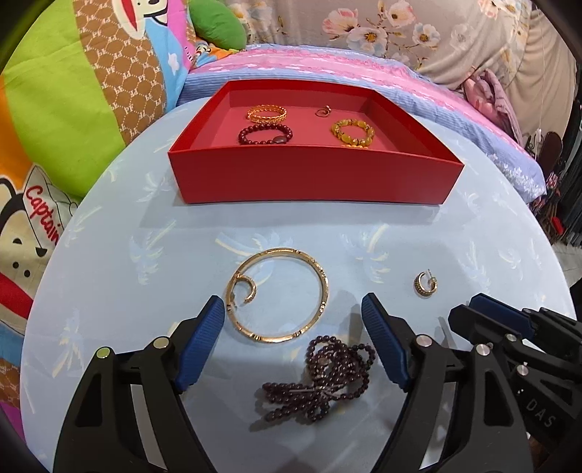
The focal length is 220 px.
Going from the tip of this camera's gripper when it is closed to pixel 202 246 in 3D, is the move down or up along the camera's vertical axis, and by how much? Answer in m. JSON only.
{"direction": "up", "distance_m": 0.028}

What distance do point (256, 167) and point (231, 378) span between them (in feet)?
0.427

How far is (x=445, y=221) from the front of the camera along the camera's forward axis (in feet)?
0.578

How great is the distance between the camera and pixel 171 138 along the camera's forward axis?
243 mm

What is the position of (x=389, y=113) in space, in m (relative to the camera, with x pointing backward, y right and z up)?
(-0.262, 0.141, 0.175)

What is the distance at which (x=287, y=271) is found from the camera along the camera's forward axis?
0.139 m

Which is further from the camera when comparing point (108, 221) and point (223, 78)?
point (223, 78)

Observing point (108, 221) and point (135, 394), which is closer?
point (135, 394)

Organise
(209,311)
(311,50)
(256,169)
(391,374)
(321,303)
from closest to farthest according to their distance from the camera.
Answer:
(391,374) < (209,311) < (321,303) < (256,169) < (311,50)

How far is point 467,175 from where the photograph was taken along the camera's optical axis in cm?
24.1

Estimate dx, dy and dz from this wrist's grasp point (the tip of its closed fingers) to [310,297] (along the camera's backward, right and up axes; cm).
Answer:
(0.2, 1.2, -0.1)

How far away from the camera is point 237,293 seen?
12.7cm

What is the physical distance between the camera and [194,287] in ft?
0.414

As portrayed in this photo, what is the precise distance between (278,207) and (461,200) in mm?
210

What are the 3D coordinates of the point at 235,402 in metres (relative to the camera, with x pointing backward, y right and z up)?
(-0.088, -0.028, -0.084)

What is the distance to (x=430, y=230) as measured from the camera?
16.8 cm

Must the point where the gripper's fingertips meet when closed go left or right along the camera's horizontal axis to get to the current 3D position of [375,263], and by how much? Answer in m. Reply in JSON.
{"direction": "right", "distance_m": 0.059}

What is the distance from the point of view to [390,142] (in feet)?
0.863

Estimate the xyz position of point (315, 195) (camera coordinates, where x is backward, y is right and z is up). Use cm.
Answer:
(-17.1, 1.9, 3.2)

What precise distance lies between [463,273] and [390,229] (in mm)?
76

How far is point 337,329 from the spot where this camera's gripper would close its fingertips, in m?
0.035

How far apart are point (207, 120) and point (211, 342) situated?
8.61 inches

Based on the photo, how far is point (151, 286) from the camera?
0.402 feet

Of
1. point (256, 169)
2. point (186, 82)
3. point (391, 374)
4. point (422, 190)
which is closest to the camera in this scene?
point (391, 374)

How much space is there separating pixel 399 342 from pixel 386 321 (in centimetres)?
1.5

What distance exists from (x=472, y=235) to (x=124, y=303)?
297mm

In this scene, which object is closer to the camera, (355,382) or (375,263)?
(355,382)
